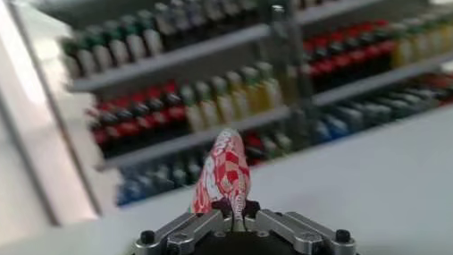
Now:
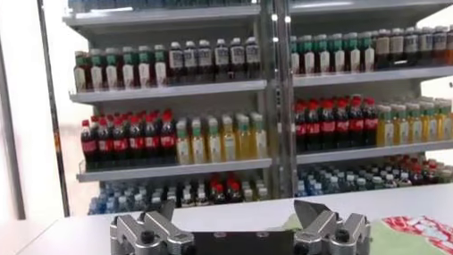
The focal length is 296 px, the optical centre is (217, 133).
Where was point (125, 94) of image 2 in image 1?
[122, 73]
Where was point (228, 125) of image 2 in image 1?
[236, 82]
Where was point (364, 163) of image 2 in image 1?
[384, 90]
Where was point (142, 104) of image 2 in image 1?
[143, 79]
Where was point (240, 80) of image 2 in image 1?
[239, 30]
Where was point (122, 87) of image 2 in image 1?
[117, 66]
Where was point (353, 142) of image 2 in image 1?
[369, 71]
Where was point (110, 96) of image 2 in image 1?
[107, 78]
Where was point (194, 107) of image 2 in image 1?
[198, 71]
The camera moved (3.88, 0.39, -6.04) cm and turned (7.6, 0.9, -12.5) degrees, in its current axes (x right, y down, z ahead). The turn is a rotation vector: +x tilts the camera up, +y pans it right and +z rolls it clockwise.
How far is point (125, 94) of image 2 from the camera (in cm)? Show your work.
Same point in image 1: (122, 73)
Lens distortion: small
Corrected for the turn = (122, 73) rotated by (-7.6, -0.9, 12.5) degrees = (130, 93)
Shift in x = 130 - 125 = 5 px, too small to triangulate
Depth ≈ 129.9 cm
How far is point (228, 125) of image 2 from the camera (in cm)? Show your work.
Same point in image 1: (236, 82)
Lens distortion: small
Corrected for the turn = (236, 82) rotated by (-7.6, -0.9, 12.5) degrees = (237, 126)
Shift in x = 237 - 228 = 9 px, too small to triangulate
Depth ≈ 135.5 cm
